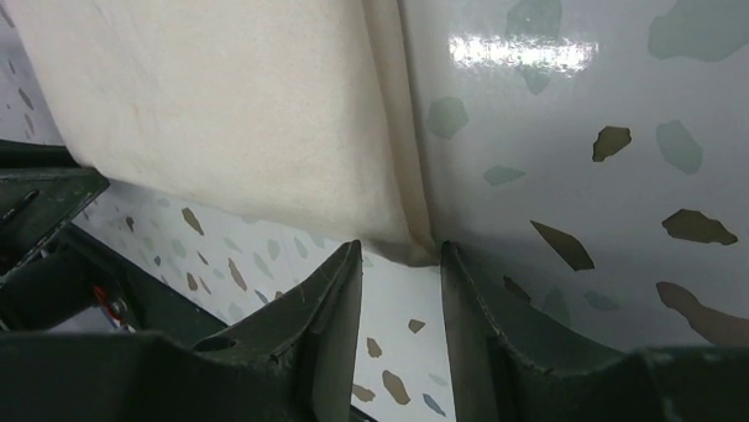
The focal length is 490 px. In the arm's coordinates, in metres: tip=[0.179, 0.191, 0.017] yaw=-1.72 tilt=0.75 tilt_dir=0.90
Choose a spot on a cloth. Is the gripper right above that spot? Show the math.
Cloth: at (213, 40)
Where the gripper would land: (400, 254)
Offset right in the image: about -0.063 m
Offset up in the image: about 0.057 m
Image right, in the arm's axes = (cos(yaw), sin(yaw)) = (cos(-1.72), sin(-1.72)) = (-0.149, -0.989)
Image up, in the arm's axes = (-sin(yaw), cos(yaw)) = (0.989, -0.149)
Move = offset right * image right + offset up * image up = -0.063 * (-0.149, -0.989) + 0.057 * (0.989, -0.149) = (0.066, 0.054) m
New position = tip + move = (0.179, 0.191) + (0.066, 0.054) = (0.245, 0.245) m
Length of the move = sqrt(0.066^2 + 0.054^2) = 0.085 m
Lined up (within 0.02 m)? 0.085 >= 0.02, so no
